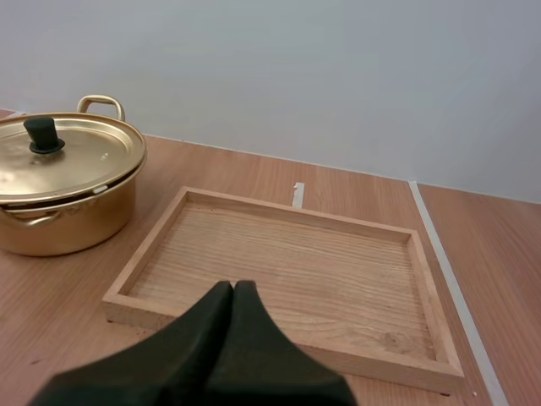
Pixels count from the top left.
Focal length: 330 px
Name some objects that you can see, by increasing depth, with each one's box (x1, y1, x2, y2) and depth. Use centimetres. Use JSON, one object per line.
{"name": "gold pot", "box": [0, 96, 146, 256], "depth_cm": 26.4}
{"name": "wooden tray", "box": [103, 188, 463, 393], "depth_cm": 28.8}
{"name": "gold pot lid", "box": [0, 112, 146, 207], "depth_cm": 30.8}

